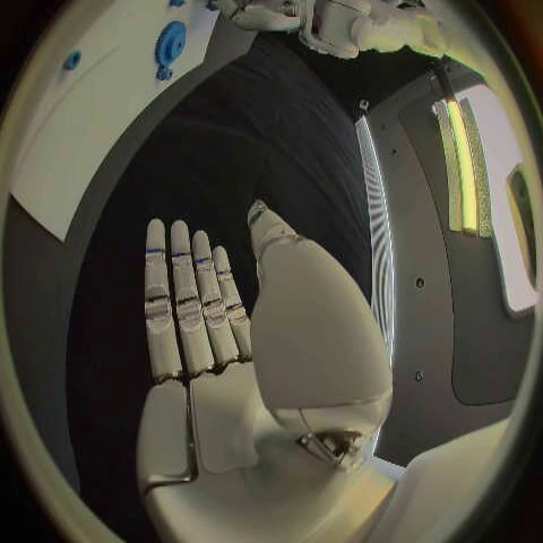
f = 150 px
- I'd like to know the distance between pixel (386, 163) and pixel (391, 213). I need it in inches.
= 22.7
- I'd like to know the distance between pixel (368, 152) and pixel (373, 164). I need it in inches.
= 7.1
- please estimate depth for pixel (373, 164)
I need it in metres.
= 1.394
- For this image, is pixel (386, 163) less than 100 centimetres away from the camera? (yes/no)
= No.
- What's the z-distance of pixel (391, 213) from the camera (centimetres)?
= 122.6
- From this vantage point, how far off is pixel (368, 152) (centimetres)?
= 144.3
